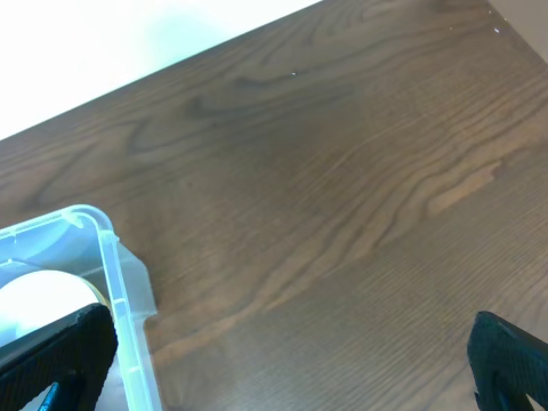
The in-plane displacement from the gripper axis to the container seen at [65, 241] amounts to 7.6in left and 3.6in down.
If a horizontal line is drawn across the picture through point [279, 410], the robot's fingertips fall above it.
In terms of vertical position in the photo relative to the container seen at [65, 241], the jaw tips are further down.
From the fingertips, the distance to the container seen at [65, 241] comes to 11.6in.
